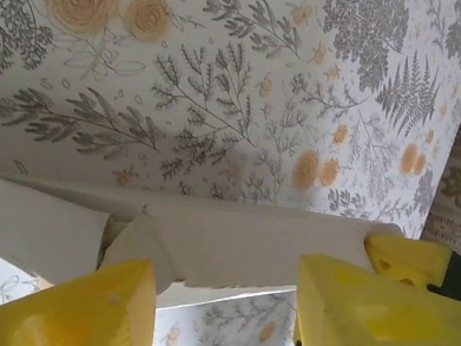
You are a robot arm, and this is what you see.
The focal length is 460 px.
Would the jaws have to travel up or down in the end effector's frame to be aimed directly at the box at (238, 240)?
down

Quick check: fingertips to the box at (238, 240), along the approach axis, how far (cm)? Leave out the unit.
4.8

